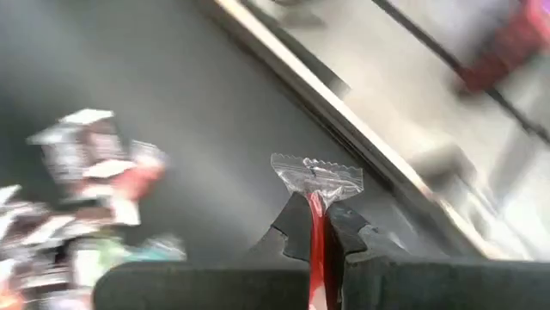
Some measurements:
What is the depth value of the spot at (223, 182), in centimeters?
around 31.8 cm
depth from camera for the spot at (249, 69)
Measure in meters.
around 0.370 m
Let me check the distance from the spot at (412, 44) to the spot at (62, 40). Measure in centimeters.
around 165.7 cm
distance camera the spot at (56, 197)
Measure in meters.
around 0.282 m
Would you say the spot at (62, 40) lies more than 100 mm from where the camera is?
yes
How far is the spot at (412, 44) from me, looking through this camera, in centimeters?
around 156.3 cm
